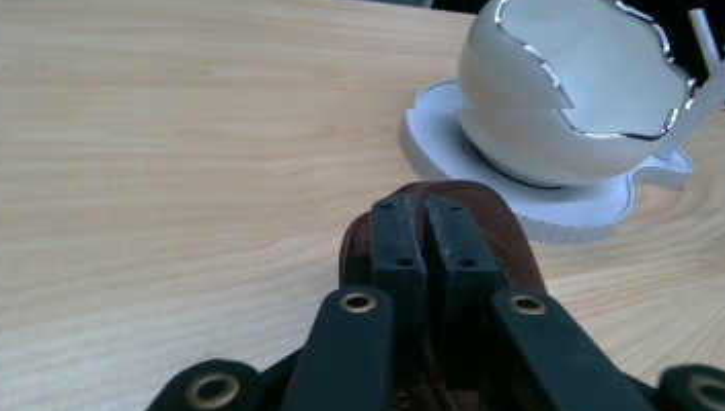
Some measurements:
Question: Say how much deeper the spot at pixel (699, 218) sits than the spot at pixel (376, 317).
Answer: Roughly 26.1 cm farther from the camera.

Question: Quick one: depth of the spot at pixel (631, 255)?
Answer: Roughly 27.3 cm.

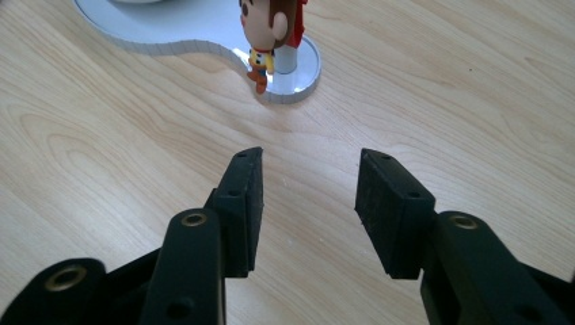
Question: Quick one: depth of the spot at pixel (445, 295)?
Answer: Roughly 6.7 cm.

